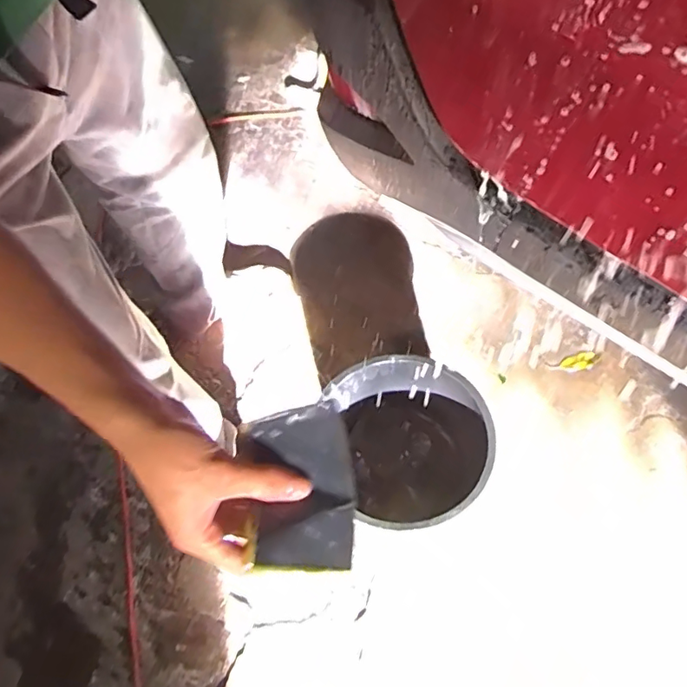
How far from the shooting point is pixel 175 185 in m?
1.25

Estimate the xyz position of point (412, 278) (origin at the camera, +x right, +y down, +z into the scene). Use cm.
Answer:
(14.5, -13.6, 114.1)

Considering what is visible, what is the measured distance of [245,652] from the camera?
0.86m

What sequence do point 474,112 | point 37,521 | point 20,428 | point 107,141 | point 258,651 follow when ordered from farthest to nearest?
point 20,428, point 37,521, point 258,651, point 107,141, point 474,112

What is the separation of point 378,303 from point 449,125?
0.65 meters

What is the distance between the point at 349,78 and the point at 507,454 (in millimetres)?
737

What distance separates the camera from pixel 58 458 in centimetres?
100.8

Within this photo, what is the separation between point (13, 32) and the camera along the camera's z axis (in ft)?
1.42

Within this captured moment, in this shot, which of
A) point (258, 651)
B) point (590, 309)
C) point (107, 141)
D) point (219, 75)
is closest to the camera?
point (590, 309)

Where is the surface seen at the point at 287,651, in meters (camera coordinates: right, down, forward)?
(-0.088, 0.484, 0.851)

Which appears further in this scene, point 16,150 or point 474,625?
point 474,625

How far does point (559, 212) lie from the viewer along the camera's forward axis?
436 mm

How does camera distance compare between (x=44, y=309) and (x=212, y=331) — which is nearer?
(x=44, y=309)

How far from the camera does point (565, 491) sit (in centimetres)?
98.9

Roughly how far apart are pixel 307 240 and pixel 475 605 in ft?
2.58

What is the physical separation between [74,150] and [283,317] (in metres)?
0.52

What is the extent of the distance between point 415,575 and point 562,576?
26.3 centimetres

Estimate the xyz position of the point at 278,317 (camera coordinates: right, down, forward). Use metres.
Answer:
(-0.134, -0.054, 1.105)

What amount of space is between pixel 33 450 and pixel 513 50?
3.416 ft

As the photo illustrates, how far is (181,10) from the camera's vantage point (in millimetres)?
1666

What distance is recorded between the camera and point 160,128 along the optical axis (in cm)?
69.7

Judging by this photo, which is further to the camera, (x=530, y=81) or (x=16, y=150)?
(x=16, y=150)

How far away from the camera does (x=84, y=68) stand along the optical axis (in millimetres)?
535
